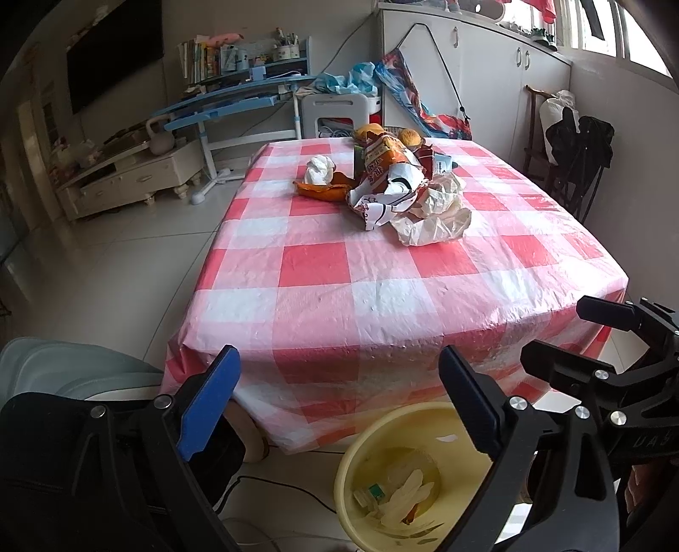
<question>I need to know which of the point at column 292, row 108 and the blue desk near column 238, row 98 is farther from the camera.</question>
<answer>the point at column 292, row 108</answer>
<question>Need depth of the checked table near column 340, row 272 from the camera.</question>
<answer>20.8 centimetres</answer>
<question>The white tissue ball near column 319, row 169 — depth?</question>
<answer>31.8 centimetres</answer>
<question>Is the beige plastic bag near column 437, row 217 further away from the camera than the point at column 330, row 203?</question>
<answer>no</answer>
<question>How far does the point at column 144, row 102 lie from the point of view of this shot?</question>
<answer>116.4 centimetres</answer>
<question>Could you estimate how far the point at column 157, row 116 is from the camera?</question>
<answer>98.7 centimetres</answer>
